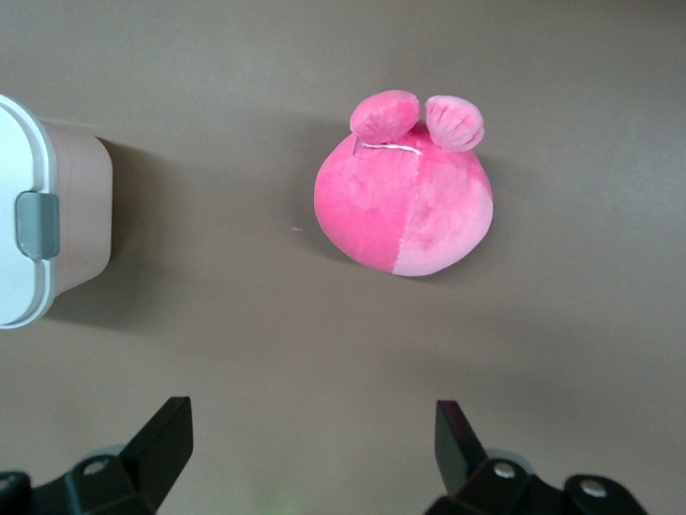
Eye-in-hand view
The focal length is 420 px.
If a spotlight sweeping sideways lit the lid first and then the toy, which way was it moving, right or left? right
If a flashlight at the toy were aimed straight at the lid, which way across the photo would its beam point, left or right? left
